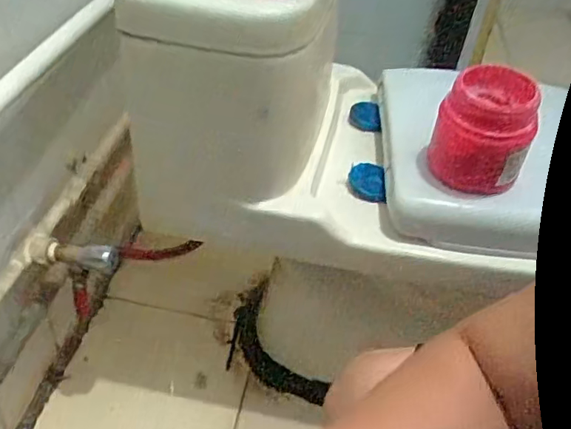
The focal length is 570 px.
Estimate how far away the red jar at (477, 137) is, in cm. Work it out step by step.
Opposite edges: (502, 66), (468, 193)
Actual span ≈ 14.3 cm
Apparent span = √((502 - 468)² + (193 - 66)²) = 131 px
Depth = focal length · actual span / apparent span = 570 · 14.3 / 131 = 62.2 cm
